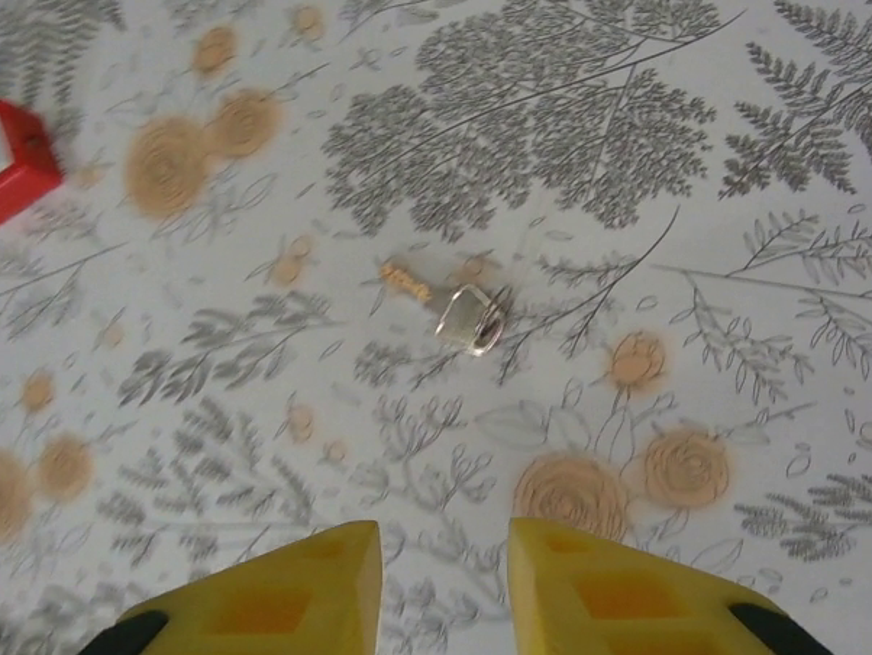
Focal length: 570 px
Suppose the red padlock @ column 6, row 160 moved straight down the image without any sideways drift. Would it end up in the right half of the frame?
Options: yes | no
no
If this photo were placed immediately to the right of another photo, would the red padlock @ column 6, row 160 be closer to the join than to this photo's outer edge?
Options: no | yes
yes
